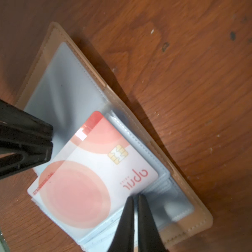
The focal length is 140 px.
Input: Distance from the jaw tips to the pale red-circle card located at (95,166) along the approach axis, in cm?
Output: about 1.6 cm
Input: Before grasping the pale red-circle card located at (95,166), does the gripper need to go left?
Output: yes
